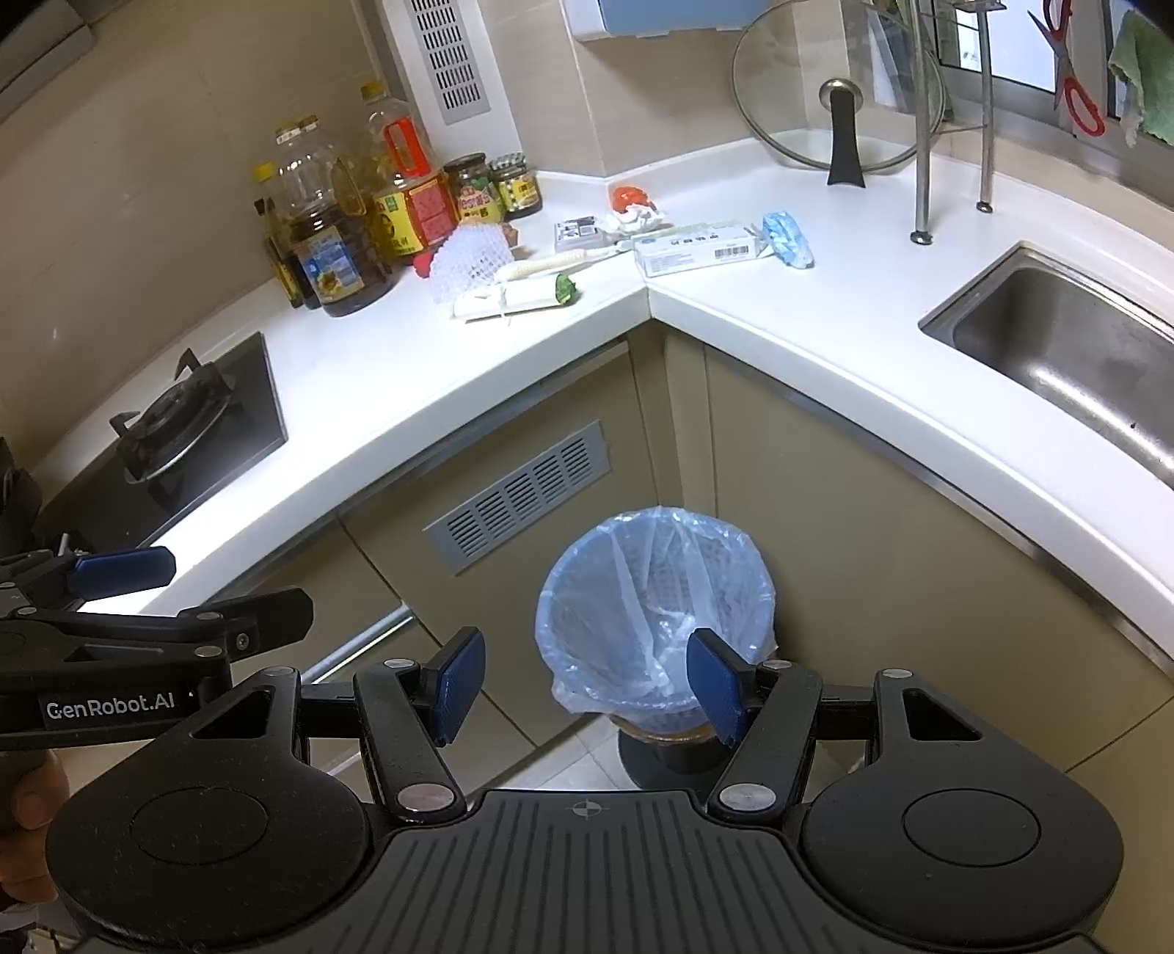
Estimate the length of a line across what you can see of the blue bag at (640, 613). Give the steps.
Physical span ≈ 25.4 cm
Endpoints: (541, 591), (776, 645)
Span in the image = √((776 - 541)² + (645 - 591)²) = 241 px
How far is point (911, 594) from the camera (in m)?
0.432
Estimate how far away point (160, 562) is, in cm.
19.3
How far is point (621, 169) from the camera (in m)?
0.647
